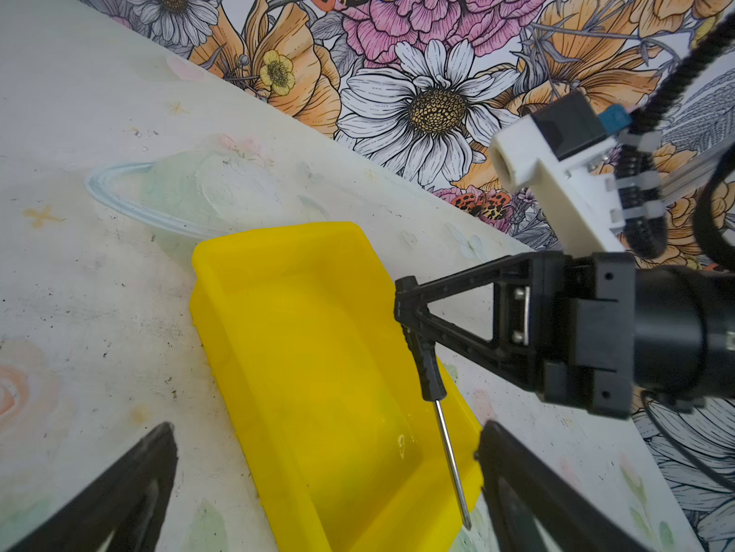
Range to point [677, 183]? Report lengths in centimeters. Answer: 72
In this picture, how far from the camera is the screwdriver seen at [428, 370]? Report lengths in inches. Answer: 8
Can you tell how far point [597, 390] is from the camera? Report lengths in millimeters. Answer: 144
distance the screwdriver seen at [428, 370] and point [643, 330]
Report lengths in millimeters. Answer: 101
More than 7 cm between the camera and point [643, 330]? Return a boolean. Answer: True
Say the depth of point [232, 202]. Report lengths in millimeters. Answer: 359
